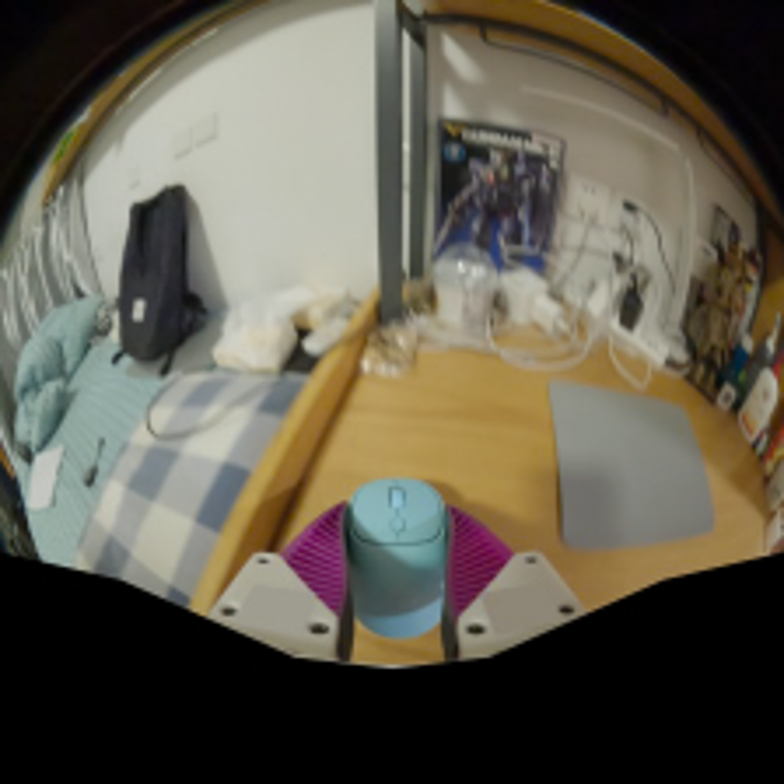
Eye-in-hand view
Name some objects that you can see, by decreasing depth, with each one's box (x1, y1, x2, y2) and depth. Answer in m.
1. black backpack: [112, 186, 206, 374], 0.578 m
2. white plastic bag: [214, 298, 298, 371], 0.500 m
3. white cable: [486, 290, 602, 371], 0.373 m
4. model kit box: [434, 119, 564, 270], 0.358 m
5. black power adapter: [620, 273, 644, 332], 0.345 m
6. blue plaid blanket: [77, 371, 304, 606], 0.275 m

